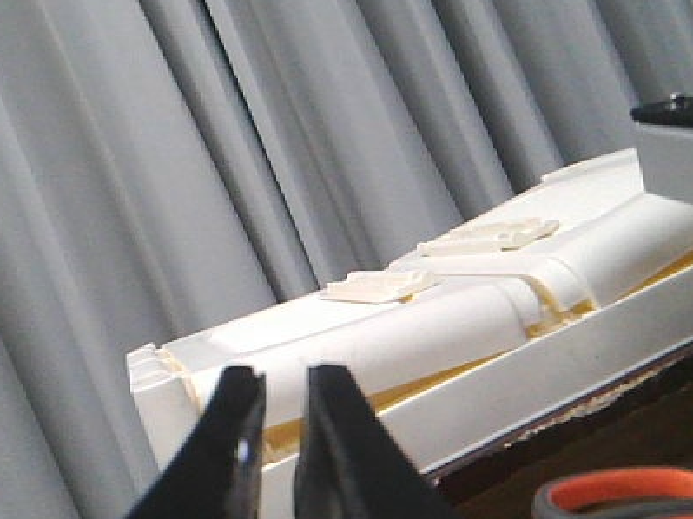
How much more distant from the viewpoint is point (363, 203) than point (686, 516)? Roughly is fine. Answer: 655 mm
Along the viewing direction, how far away is point (636, 308)? Roughly is fine. Answer: 366 mm
Give me the range from the camera to point (46, 91). Roughly is fine. Answer: 829 mm
Assess if point (245, 33) is at a larger distance from the camera than point (294, 351). Answer: Yes
Give me the depth of point (115, 106). Roughly is fine. Answer: 841 mm
Point (294, 351) is how far from point (46, 91)? Roughly is fine. Answer: 598 mm
What is the distance between point (636, 308) and point (686, 516), measured point to point? Roughly is fine. Answer: 112 mm
